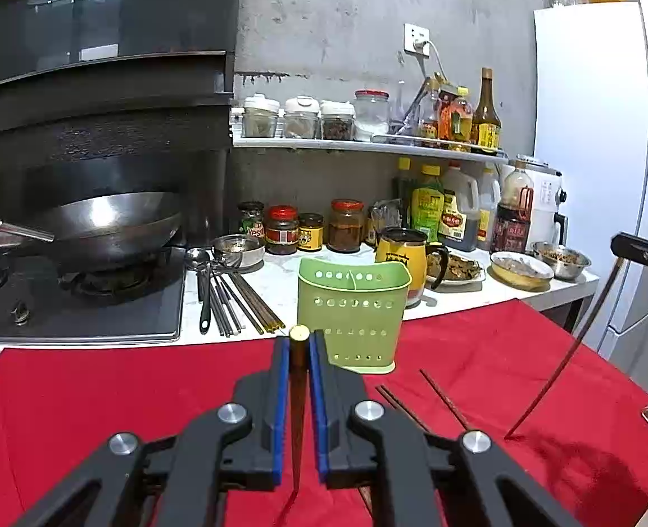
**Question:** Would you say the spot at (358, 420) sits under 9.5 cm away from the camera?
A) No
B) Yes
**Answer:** B

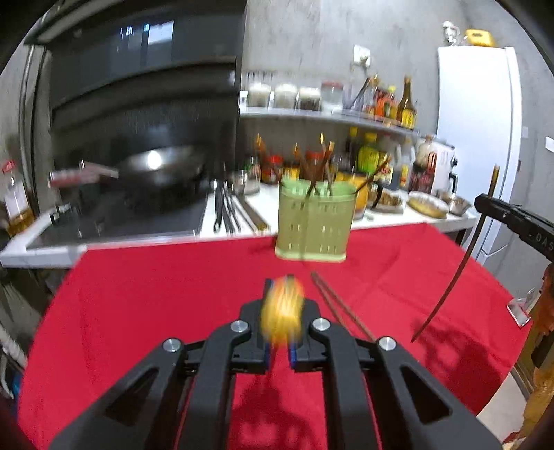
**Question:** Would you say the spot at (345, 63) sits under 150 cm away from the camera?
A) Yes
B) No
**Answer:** A

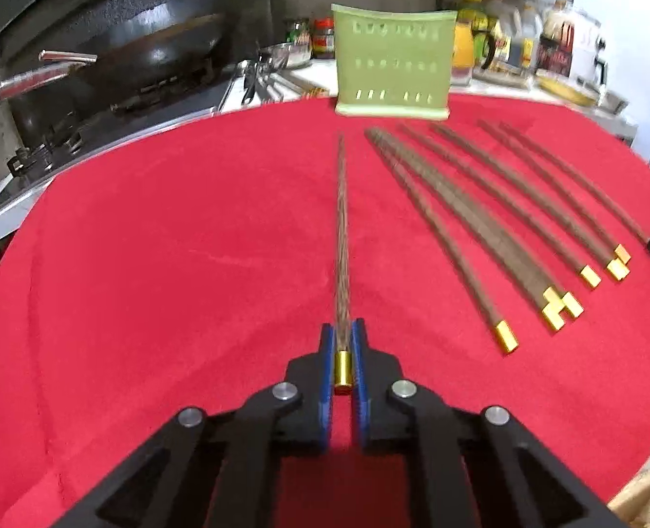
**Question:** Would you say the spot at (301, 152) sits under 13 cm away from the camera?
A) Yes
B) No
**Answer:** B

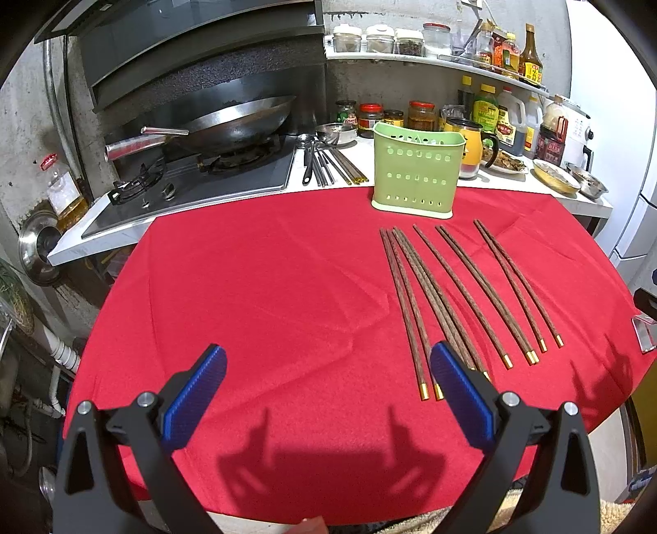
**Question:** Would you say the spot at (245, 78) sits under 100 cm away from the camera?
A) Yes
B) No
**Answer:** A

